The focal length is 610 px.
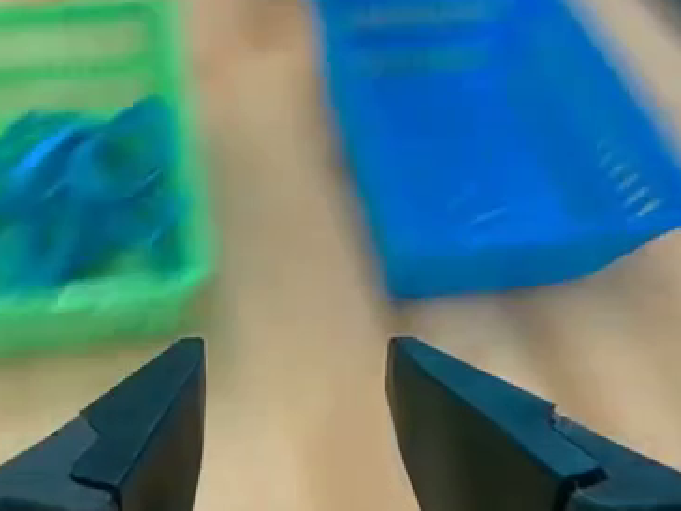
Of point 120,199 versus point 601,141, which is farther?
point 601,141

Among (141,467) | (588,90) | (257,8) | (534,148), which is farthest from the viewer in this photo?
(257,8)

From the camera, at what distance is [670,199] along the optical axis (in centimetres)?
23.7

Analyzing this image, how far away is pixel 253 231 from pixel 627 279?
0.159 meters

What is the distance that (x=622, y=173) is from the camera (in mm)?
258

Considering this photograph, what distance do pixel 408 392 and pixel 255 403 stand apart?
5.12 inches

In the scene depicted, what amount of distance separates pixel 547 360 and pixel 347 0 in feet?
0.586

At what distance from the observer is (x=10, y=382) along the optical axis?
8.10 inches

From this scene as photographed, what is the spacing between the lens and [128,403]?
0.074m

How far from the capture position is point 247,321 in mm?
236

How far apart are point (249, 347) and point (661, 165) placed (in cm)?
16.5

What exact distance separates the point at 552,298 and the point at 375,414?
3.67 inches

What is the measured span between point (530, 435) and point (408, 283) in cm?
16.1

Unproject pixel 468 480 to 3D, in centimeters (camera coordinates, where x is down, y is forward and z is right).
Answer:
(2.9, 8.0, 1.6)

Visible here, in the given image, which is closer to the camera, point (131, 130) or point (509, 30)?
point (131, 130)

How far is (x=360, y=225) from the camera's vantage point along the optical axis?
0.271 metres

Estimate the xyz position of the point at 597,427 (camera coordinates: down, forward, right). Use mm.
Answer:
(63, 235, 92)

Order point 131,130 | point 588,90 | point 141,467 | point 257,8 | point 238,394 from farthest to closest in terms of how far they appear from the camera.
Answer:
1. point 257,8
2. point 588,90
3. point 131,130
4. point 238,394
5. point 141,467

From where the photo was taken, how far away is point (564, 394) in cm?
24.1

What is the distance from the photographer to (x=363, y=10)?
0.952 feet

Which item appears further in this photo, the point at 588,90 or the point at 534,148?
the point at 534,148

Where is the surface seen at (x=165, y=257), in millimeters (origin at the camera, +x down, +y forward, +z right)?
(1, 237, -71)

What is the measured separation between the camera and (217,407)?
0.706 feet
